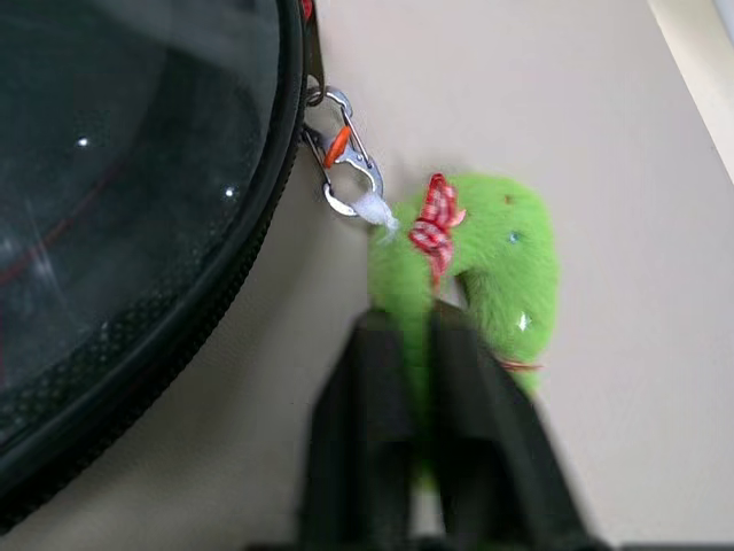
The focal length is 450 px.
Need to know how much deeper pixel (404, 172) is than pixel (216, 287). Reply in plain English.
The extra depth of pixel (404, 172) over pixel (216, 287) is 5 centimetres.
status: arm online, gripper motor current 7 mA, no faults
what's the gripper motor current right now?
the gripper motor current is 7 mA.
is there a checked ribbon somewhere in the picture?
yes, there's a red and white checked one.
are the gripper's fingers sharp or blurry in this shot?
blurry and out of focus
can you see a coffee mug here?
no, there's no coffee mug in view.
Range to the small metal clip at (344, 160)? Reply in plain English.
Measured from the camera, the small metal clip at (344, 160) is 11 centimetres away.
